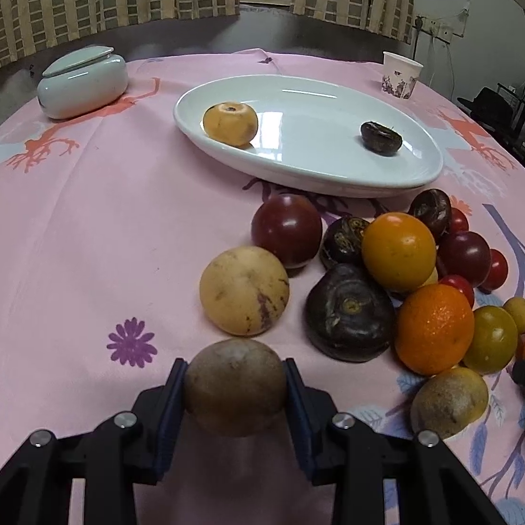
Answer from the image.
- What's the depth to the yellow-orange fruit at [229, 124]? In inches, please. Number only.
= 8.1
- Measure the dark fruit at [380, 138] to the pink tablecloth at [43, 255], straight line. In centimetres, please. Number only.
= 29.4
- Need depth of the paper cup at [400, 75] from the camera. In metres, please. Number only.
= 0.319
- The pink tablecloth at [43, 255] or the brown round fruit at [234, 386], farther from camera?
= pink tablecloth
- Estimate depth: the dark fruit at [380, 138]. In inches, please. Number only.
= 8.6
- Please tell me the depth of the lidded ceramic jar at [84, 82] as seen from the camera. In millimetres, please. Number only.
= 271
